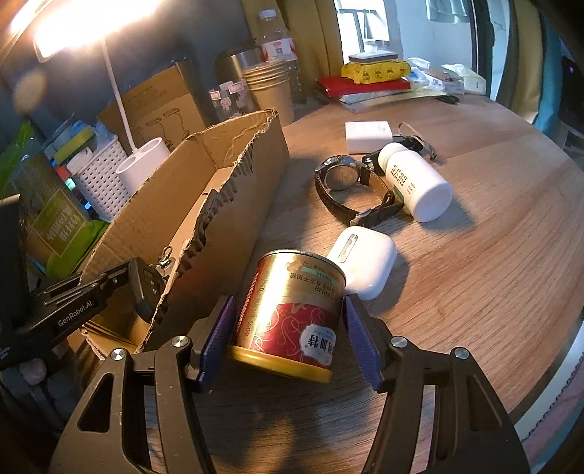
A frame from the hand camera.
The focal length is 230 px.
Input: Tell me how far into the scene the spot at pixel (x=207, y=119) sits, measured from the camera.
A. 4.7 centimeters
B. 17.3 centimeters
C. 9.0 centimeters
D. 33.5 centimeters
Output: D
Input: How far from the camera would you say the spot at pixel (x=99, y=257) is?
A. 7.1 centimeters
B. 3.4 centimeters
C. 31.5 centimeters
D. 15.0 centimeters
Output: D
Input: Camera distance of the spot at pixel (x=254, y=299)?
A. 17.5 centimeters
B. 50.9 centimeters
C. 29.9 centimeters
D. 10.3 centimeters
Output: D
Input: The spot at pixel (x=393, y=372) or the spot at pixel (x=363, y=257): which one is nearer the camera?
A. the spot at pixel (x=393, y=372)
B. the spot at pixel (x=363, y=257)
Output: A
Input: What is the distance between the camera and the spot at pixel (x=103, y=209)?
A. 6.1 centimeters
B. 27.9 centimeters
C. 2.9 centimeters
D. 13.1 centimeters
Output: B
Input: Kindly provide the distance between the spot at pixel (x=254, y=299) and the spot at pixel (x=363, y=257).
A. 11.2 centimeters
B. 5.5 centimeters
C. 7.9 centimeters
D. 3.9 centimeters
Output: C
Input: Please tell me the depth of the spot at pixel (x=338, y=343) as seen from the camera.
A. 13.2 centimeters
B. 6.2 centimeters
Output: A
